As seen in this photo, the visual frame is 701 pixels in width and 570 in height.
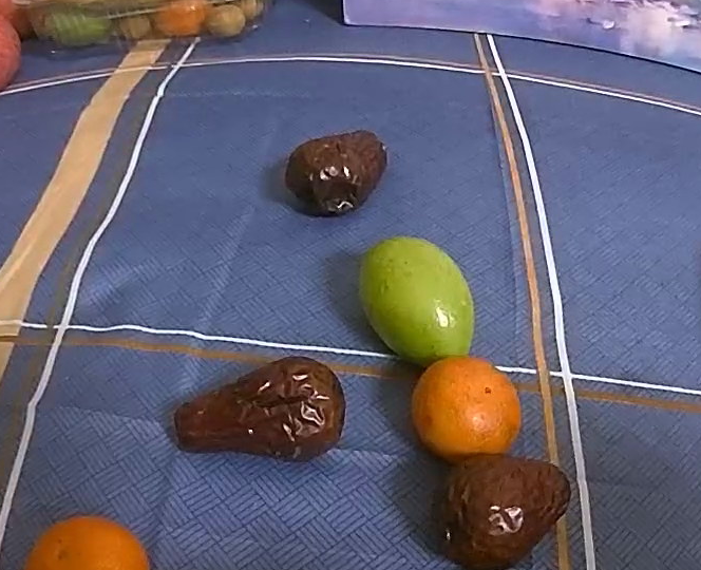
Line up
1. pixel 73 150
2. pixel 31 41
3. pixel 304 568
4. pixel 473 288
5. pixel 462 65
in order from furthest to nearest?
pixel 31 41 → pixel 462 65 → pixel 73 150 → pixel 473 288 → pixel 304 568

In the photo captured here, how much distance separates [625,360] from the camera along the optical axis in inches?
9.31

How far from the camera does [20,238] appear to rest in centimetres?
28.2

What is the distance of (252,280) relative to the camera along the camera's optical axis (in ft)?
0.85

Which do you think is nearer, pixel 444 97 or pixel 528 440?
pixel 528 440

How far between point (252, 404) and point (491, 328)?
0.10 metres

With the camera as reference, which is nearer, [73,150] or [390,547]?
[390,547]

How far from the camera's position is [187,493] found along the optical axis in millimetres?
195

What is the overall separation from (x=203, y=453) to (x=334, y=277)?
0.09m

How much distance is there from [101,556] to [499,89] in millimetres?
323

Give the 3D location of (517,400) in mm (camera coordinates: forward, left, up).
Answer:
(202, -54, -35)

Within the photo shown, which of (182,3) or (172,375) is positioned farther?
(182,3)

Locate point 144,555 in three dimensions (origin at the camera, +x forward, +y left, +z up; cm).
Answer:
(16.5, 5.8, -7.5)

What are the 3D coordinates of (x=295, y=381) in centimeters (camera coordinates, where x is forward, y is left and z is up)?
(19.5, 1.7, -2.9)

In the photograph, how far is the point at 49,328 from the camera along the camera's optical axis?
24.2cm

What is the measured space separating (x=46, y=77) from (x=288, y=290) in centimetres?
27.8

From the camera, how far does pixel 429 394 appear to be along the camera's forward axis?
0.20 metres

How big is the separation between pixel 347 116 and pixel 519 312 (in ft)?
0.49

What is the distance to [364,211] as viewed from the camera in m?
0.29

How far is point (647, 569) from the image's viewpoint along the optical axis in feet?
0.59

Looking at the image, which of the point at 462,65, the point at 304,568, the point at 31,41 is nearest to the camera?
the point at 304,568

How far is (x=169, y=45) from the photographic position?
16.34 inches

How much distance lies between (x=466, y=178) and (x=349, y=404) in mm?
138
